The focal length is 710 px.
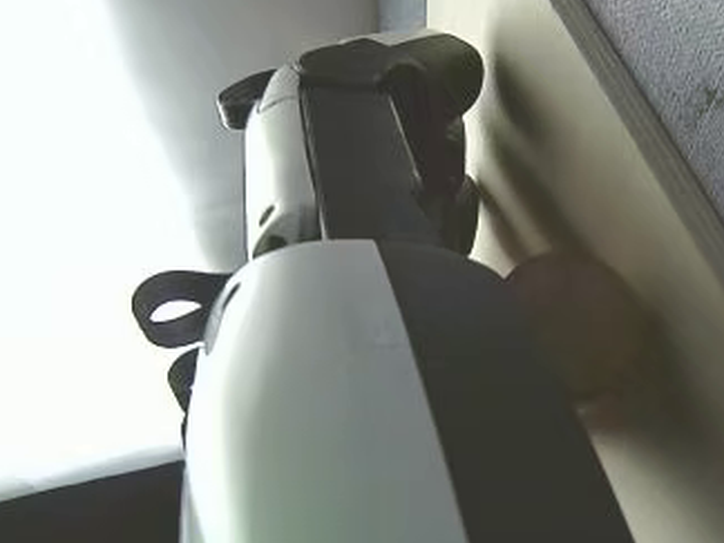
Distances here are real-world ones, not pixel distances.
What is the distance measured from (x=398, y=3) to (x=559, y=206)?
14.6cm

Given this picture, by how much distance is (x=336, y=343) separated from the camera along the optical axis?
71 millimetres

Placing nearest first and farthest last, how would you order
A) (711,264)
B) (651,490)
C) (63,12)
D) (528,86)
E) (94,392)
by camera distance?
1. (711,264)
2. (651,490)
3. (528,86)
4. (63,12)
5. (94,392)

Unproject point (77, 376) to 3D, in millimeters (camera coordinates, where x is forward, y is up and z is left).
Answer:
(465, -66, 172)

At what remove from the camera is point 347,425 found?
0.208 ft

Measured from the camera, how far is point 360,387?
0.066m

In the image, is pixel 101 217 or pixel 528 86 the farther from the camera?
pixel 101 217

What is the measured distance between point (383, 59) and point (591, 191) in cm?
4.5

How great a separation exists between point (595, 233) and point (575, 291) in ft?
0.063

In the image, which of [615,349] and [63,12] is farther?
[63,12]

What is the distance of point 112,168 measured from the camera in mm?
351

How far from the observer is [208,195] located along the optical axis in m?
0.370

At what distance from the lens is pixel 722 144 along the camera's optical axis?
0.096 meters

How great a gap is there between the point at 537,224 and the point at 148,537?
20.10 inches

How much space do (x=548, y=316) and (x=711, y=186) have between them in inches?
1.28

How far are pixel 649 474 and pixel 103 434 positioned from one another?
465 millimetres

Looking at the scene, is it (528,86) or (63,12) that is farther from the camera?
(63,12)

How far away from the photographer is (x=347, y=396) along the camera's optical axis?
0.066 meters

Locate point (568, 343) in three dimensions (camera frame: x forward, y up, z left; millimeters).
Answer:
(113, -12, -34)

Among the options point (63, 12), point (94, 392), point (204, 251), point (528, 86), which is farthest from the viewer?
point (94, 392)

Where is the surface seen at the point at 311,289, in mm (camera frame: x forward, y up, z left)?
(77, -2, 5)

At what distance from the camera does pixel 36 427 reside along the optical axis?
502mm

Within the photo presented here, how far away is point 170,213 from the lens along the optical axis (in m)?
0.375
